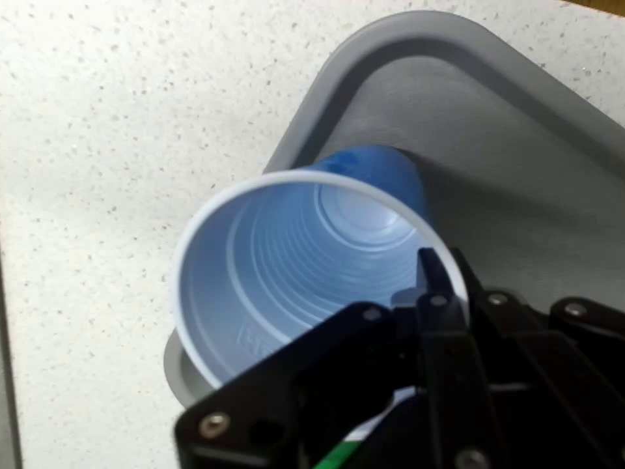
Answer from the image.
Which object lies further away from the lens, the surface at (206,133) or the blue cup @ (318,274)?
surface at (206,133)
What's the z-distance of the surface at (554,209) from the camera? Give it in mm. Digits only.
252
Depth of the surface at (231,92) from the viewer? Give it in mm. Digits only.
254
Is the surface at (503,191) more remote from the camera than the surface at (293,359)?
Yes
So how far away from us is the surface at (525,236) in this picture? Give it in mm. Digits only.
261
please estimate depth for the surface at (7,63)
Give it in mm. Digits only.
266
